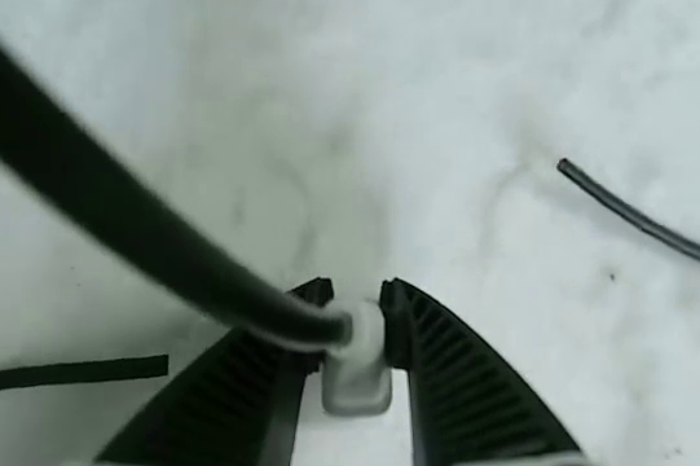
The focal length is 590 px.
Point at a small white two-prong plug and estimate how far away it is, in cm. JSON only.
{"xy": [355, 381], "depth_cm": 12.3}
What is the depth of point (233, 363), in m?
0.104
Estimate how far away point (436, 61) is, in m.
0.158
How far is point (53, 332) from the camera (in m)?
0.160
